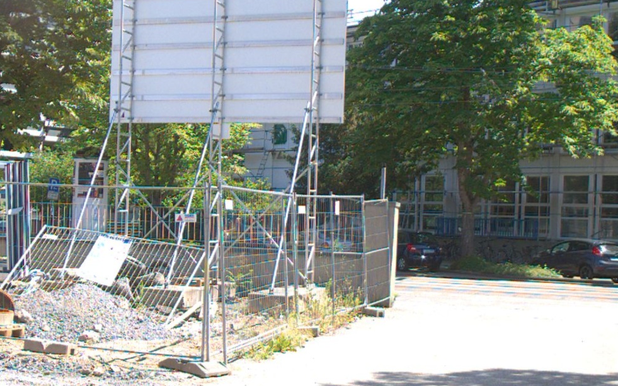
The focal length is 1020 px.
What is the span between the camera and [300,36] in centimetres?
2013

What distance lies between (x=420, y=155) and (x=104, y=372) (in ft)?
113

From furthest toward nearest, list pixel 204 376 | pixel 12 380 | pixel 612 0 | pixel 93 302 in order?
pixel 612 0 → pixel 93 302 → pixel 204 376 → pixel 12 380

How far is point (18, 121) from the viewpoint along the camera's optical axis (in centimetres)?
2668

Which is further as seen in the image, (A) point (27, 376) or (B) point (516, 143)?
(B) point (516, 143)

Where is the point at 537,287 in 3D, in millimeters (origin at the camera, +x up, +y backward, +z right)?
(-2633, -30289, 6593)

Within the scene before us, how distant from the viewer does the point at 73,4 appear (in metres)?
25.6

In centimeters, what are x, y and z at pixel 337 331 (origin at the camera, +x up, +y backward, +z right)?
(-197, -1523, 42)

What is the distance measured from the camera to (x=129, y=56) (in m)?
21.1

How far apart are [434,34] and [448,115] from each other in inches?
110

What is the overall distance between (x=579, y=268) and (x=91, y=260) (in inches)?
939

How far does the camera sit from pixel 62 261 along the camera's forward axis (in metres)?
21.7

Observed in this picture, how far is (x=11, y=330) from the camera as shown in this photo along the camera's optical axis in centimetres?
1221

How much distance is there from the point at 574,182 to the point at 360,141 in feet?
45.3

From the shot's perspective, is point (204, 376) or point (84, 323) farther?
point (84, 323)

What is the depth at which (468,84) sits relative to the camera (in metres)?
36.4

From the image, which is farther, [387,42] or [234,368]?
[387,42]

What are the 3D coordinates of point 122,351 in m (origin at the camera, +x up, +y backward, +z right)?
(-1.73, -11.48, -2.13)

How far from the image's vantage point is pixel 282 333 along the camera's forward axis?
13.6 m

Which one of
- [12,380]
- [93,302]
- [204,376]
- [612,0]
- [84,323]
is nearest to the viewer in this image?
[12,380]

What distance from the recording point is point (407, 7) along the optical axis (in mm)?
38481

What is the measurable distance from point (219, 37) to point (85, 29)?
7198mm

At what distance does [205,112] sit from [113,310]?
662cm
